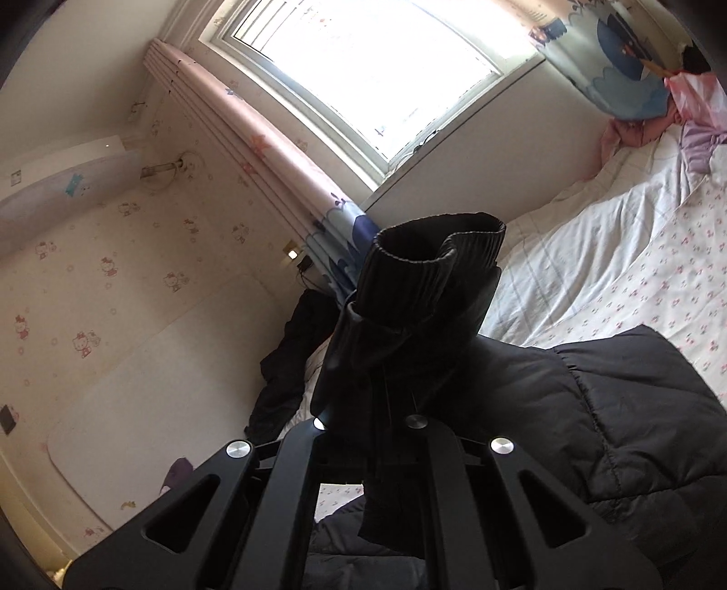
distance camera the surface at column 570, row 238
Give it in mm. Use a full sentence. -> In camera coordinates, the surface at column 570, row 238 has a depth of 445 millimetres.
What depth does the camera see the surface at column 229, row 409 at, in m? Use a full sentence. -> From where the picture was taken, the surface at column 229, row 409 is about 0.943 metres away.
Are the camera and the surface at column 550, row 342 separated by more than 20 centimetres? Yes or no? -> Yes.
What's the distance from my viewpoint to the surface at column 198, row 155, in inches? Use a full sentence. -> In camera coordinates, the surface at column 198, row 155 has a depth of 45.1 inches.
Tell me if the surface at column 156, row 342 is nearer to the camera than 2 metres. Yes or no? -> Yes.
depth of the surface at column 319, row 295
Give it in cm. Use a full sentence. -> The surface at column 319, row 295 has a depth from the camera of 109.9 centimetres.
